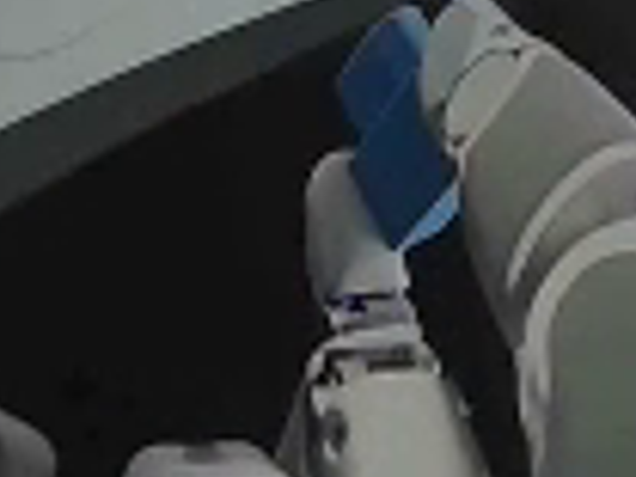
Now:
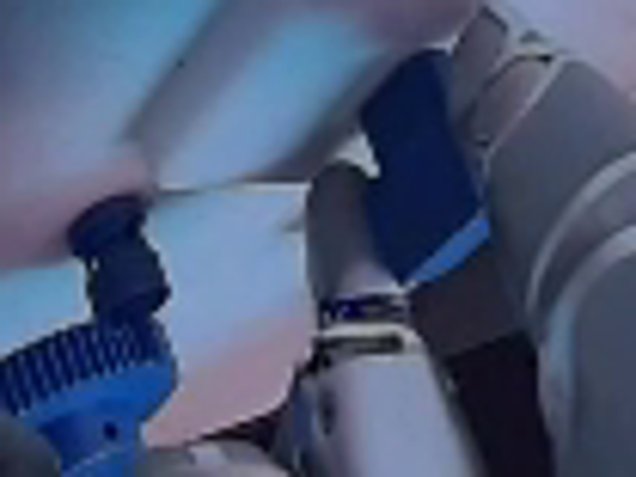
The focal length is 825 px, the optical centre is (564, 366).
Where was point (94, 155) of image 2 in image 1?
out of view
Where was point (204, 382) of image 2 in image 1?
out of view
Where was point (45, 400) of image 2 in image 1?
out of view
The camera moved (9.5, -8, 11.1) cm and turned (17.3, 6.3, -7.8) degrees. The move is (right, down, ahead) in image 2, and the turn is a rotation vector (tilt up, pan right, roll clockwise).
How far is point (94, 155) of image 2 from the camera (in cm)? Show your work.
Match in image 1: out of view, so can't triangulate
Depth by eye ≈ 11.3 cm
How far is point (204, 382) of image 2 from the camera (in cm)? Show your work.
Match in image 1: out of view, so can't triangulate
Depth by eye ≈ 24.6 cm
